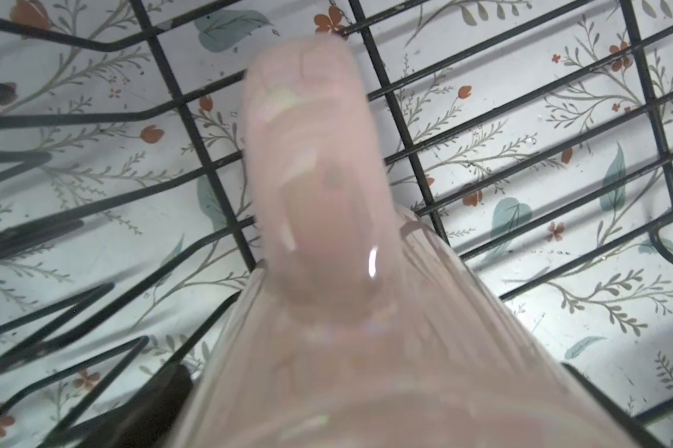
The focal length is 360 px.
> Does the dish rack located at (68, 326) sit on the left-hand side of the gripper in this picture? (yes/no)
yes
> how far forward must the claw go to be level with the dish rack located at (68, 326)
66 mm
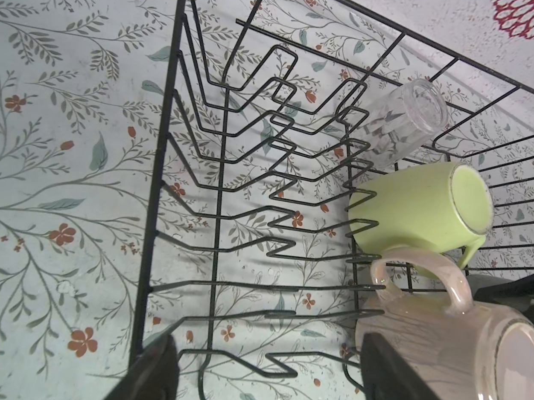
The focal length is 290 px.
> Does the yellow-green mug located at (432, 205) sit on the left-hand side of the gripper in this picture? (yes/no)
no
> how far forward must the claw go to be level with the yellow-green mug located at (432, 205)
138 mm
